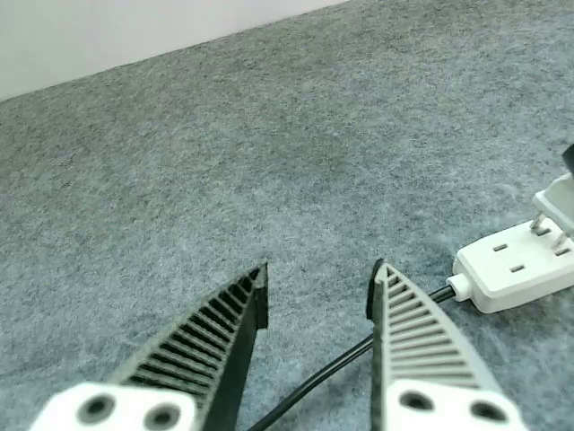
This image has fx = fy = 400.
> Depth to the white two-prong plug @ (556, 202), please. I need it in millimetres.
From where the picture was taken, the white two-prong plug @ (556, 202) is about 164 mm away.
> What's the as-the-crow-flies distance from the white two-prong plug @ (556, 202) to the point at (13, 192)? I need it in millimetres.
The estimated distance from the point at (13, 192) to the white two-prong plug @ (556, 202) is 350 mm.
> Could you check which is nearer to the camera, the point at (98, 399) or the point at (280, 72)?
Depth-wise, of the point at (98, 399) and the point at (280, 72), the nearer is the point at (98, 399).
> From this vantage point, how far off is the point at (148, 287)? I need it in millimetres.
Looking through the camera, the point at (148, 287) is about 231 mm away.
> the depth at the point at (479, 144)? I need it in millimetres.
In this image, the depth of the point at (479, 144) is roughly 248 mm.
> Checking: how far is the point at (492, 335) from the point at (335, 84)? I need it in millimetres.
distance from the point at (492, 335) to the point at (335, 84) is roughly 211 mm
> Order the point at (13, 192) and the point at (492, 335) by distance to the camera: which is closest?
Comparing the point at (13, 192) with the point at (492, 335), the nearer to the camera is the point at (492, 335).
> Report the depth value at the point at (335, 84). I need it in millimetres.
The scene depth at the point at (335, 84) is 314 mm.
